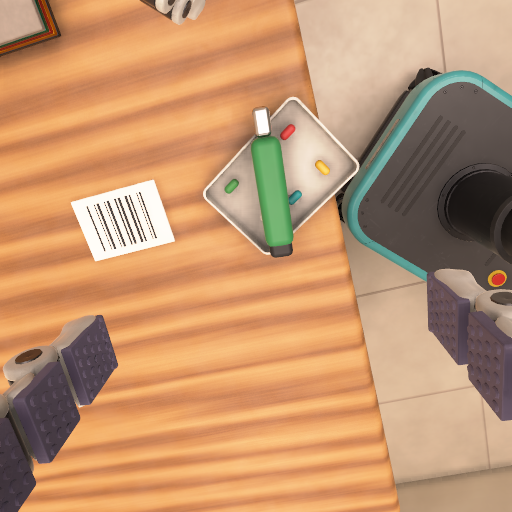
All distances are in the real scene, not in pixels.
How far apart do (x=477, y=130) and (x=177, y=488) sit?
0.981 meters

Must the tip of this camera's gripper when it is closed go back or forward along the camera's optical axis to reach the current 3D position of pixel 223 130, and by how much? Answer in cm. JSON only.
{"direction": "forward", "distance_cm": 31.4}

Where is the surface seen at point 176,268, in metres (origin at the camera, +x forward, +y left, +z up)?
(0.520, 0.102, -0.016)

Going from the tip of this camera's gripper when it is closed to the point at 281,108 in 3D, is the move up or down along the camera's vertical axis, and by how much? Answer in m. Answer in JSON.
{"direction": "up", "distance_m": 0.180}

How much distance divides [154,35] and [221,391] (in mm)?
459

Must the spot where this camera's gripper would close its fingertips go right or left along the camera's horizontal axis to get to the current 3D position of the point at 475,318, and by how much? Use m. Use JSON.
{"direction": "right", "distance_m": 0.055}

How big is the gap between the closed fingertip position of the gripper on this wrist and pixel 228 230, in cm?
35.8

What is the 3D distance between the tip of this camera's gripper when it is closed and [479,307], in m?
0.070

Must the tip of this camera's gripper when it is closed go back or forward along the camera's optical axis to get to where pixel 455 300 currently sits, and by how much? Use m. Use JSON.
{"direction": "back", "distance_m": 0.030}

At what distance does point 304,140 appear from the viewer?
45.8cm

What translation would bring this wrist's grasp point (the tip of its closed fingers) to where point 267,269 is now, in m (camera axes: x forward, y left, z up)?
(0.366, -0.012, 0.007)

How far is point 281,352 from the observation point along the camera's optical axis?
0.553 meters

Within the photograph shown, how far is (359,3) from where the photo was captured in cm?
108.7

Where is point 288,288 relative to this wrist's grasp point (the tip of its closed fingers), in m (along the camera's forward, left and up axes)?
(0.374, -0.039, -0.018)

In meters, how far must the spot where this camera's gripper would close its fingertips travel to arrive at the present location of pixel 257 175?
0.296

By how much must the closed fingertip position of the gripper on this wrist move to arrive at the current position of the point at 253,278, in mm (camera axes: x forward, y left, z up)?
(371, 6, -5)

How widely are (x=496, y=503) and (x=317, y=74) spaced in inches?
62.76

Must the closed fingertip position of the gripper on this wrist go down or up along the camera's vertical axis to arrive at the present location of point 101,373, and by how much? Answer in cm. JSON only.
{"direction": "down", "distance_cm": 1.8}

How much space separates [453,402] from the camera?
148.6cm

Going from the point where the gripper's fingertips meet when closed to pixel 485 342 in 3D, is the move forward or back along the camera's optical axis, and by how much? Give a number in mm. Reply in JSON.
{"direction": "back", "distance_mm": 47}
